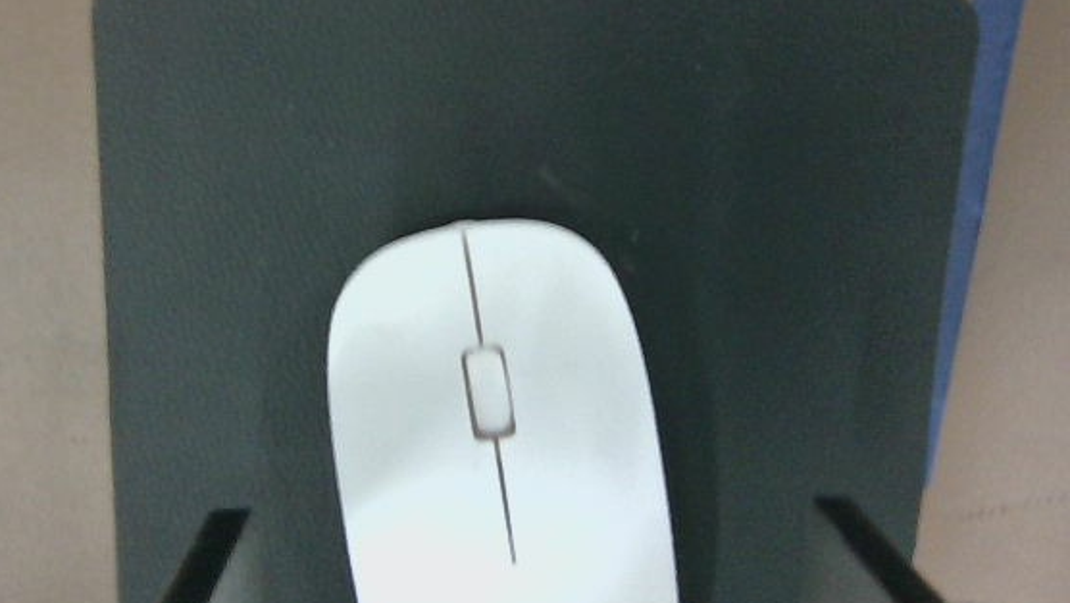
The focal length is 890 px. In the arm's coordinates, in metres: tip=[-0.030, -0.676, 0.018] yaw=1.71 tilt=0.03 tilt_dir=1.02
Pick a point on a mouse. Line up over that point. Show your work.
Mouse: at (493, 434)
Where the gripper would land: (526, 529)
Error right in the image ≈ -0.006 m
Error up in the image ≈ 0.018 m
Image right, in the arm's axes = (cos(yaw), sin(yaw)) = (cos(1.71), sin(1.71)) = (-0.139, 0.990)
Image up, in the arm's axes = (-sin(yaw), cos(yaw)) = (-0.990, -0.139)
Move = error right × image right + error up × image up = -0.006 × (-0.139, 0.990) + 0.018 × (-0.990, -0.139) = (-0.017, -0.008) m
Goal = tip + move = (-0.030, -0.676) + (-0.017, -0.008) = (-0.047, -0.684) m
Length of the move = √((-0.017)² + (-0.008)²) = 0.019 m
Lined up before moving (within 0.02 m)? 0.019 < 0.02, so yes
